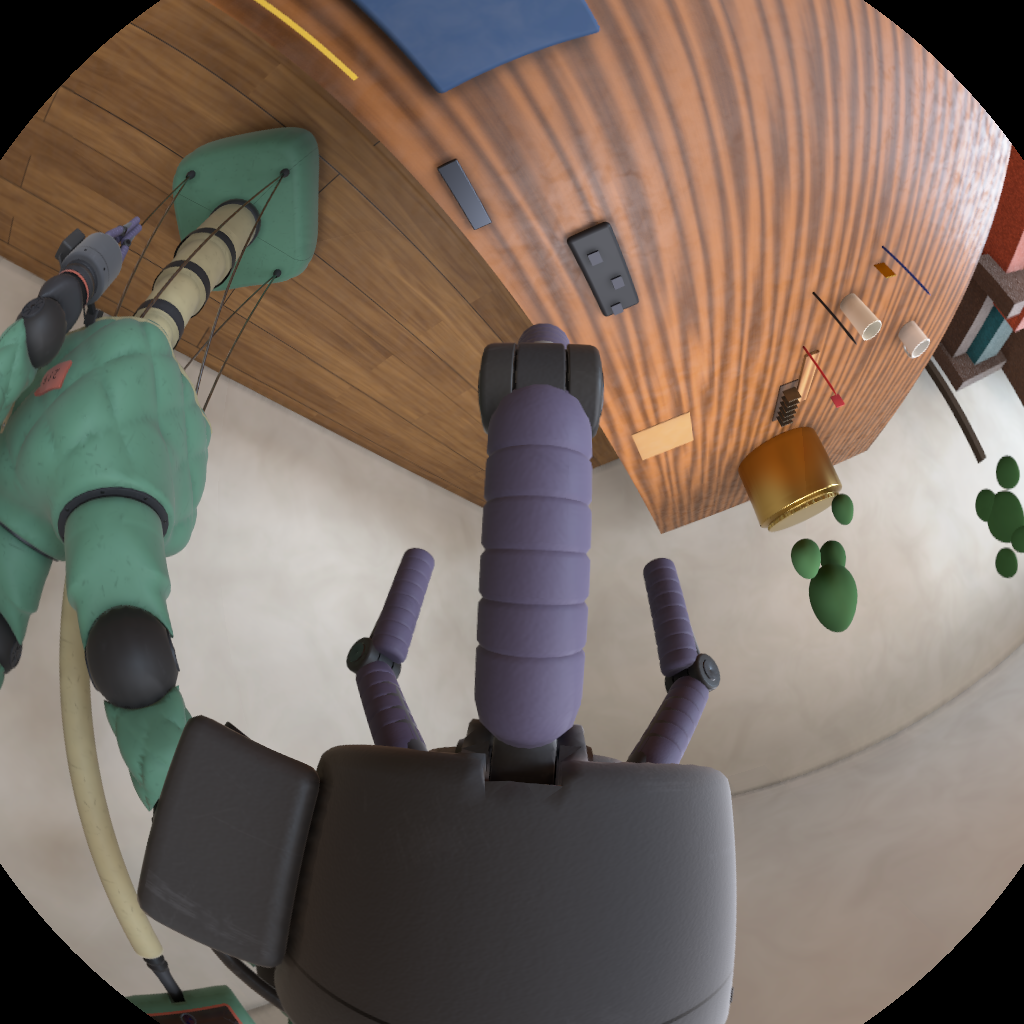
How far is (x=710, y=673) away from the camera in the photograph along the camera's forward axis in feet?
0.34

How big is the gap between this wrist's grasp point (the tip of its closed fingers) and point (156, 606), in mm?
431

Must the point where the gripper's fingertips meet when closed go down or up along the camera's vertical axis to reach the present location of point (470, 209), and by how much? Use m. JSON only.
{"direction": "up", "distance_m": 0.432}

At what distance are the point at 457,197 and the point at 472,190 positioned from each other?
2.3cm

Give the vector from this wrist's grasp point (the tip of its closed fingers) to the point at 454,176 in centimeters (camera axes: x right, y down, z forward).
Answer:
(-8.8, -45.2, 22.6)

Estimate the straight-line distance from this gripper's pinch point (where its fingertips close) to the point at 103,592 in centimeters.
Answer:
44.8

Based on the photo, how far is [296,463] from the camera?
161.6cm

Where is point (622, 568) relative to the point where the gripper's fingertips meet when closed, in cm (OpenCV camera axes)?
(79.1, 41.1, 248.3)

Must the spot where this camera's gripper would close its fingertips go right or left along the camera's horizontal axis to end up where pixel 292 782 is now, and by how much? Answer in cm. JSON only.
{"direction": "left", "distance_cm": 4.0}

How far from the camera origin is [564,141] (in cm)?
33.1

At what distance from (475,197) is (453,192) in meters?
0.03

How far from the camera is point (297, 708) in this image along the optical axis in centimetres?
117.4

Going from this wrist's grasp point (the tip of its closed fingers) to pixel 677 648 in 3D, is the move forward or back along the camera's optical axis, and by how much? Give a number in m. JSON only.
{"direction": "back", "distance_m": 0.021}

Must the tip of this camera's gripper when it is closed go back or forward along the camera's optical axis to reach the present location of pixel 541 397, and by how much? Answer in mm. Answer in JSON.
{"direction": "back", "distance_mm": 89}

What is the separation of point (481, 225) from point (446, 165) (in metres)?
0.11

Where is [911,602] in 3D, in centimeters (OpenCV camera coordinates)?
(273.3, 61.9, 144.8)

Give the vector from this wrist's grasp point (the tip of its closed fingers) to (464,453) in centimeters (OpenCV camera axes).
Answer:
(-31.9, -37.9, 227.2)

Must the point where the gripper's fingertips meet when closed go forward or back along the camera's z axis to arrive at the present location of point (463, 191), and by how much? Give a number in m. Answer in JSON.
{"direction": "forward", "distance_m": 0.251}

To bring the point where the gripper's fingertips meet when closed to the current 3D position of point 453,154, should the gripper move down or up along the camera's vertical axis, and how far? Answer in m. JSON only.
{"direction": "up", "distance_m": 0.476}

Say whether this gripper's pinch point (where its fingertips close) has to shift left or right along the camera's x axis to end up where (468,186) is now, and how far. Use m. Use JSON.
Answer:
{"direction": "left", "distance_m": 0.070}
